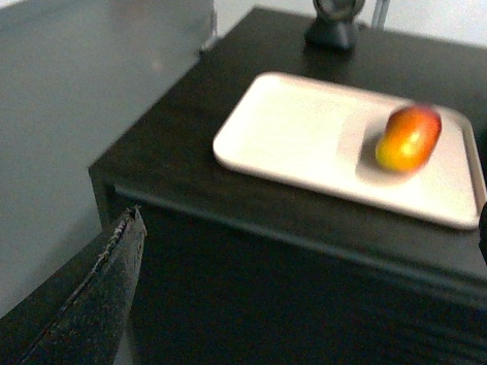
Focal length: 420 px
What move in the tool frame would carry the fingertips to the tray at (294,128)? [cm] Right: 2.3 cm, down: 20.2 cm, forward: 38.1 cm.
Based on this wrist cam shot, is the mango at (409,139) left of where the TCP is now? No.
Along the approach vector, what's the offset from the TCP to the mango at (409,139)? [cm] Roughly 30.4 cm.
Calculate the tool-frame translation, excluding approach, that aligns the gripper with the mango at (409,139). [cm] Right: 14.1 cm, down: 17.1 cm.
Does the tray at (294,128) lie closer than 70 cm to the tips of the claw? Yes.
